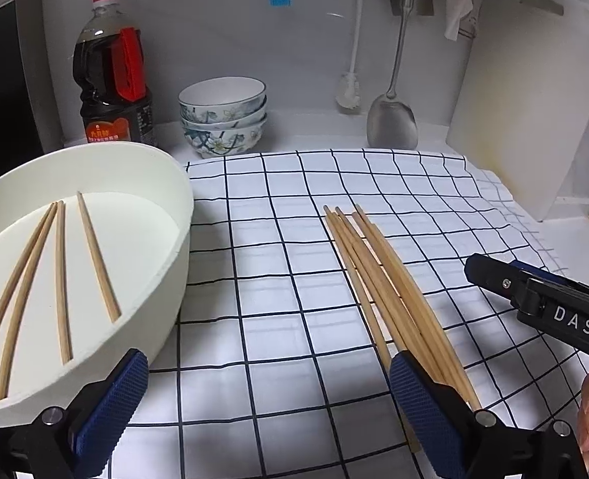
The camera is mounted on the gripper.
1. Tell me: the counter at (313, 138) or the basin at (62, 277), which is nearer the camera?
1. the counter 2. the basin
2
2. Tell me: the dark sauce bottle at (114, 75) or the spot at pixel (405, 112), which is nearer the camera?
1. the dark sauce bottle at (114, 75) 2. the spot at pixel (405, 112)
1
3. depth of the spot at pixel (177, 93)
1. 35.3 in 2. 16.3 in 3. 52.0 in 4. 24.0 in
2
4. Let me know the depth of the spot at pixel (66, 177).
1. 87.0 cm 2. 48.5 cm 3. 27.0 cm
3
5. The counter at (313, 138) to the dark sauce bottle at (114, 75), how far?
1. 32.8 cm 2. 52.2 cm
1
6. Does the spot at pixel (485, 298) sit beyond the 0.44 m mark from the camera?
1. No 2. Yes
1
